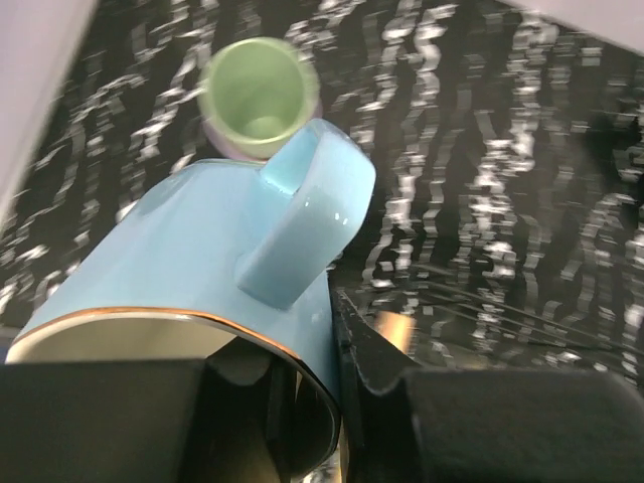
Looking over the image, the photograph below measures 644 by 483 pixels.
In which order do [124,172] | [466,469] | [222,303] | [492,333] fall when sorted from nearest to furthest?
[466,469] < [222,303] < [124,172] < [492,333]

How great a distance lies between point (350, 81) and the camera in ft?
1.516

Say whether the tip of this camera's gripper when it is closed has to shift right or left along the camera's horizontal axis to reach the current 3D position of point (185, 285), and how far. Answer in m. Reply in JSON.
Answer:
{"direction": "left", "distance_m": 0.027}

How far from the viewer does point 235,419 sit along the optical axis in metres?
0.052

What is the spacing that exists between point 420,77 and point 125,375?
508 mm

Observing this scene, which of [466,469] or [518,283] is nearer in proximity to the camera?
[466,469]

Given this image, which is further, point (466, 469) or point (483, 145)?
point (483, 145)

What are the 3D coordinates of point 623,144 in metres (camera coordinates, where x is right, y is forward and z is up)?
(0.387, 0.500, 0.130)

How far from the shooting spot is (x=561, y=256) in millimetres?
473

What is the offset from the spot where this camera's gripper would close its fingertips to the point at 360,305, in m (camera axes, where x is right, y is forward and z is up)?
(0.043, 0.287, -0.048)

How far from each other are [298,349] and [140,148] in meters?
0.410

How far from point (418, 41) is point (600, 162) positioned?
277 mm

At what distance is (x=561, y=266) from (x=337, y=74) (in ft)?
1.163

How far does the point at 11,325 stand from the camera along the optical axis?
1.276 feet

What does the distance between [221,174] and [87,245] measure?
14.09 inches

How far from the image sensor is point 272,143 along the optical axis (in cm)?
27.6

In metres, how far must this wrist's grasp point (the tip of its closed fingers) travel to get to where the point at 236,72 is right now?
0.212

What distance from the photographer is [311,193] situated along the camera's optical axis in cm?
7.7

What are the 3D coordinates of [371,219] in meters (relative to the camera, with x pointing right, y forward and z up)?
(0.055, 0.448, 0.029)

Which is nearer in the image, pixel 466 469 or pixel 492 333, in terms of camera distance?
pixel 466 469

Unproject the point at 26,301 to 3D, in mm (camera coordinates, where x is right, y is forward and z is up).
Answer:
(-301, 393, -57)

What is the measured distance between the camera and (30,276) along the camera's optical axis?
0.396 m

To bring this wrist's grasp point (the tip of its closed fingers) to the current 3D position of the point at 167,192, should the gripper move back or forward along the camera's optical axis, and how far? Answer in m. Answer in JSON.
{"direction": "back", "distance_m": 0.036}

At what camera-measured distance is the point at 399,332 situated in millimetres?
238

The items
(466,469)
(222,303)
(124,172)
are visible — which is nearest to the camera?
(466,469)

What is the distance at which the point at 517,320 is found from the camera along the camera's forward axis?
45.8cm

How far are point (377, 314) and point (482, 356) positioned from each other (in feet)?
0.435
